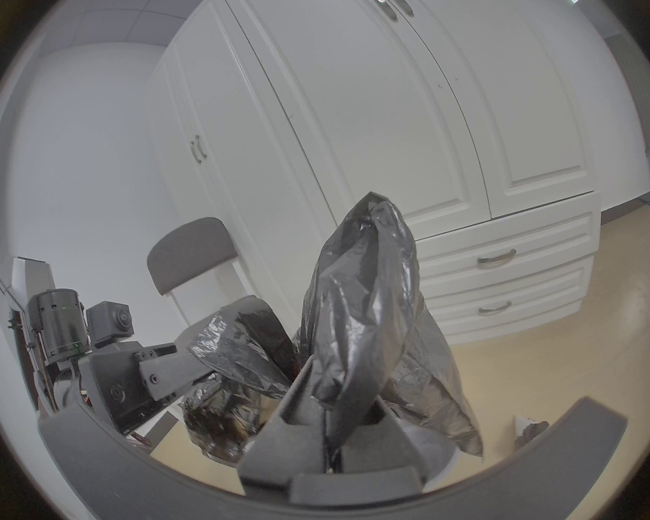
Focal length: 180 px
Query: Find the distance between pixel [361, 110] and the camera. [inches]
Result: 14.0
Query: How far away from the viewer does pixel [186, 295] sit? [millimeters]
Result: 762
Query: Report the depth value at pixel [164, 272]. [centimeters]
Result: 58.4
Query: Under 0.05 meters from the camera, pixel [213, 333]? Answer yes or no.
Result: No.
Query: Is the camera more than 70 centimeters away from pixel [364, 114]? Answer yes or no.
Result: No.
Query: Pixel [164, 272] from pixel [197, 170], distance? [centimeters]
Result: 43.7
